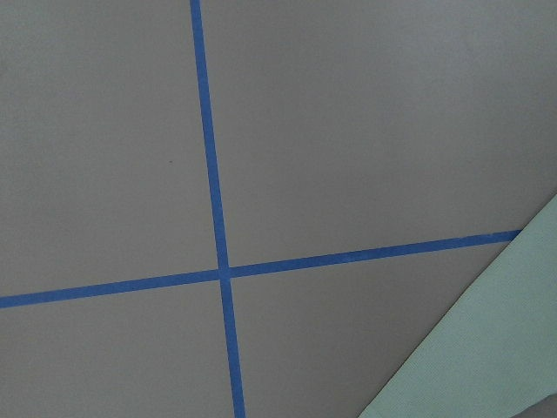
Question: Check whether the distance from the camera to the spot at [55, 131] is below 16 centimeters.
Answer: No.

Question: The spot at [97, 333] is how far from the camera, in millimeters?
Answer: 365 millimeters.

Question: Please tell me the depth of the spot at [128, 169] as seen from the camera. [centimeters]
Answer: 38.4 centimeters.

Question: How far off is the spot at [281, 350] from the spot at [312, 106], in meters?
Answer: 0.239 meters.

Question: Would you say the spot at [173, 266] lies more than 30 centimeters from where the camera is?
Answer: Yes.

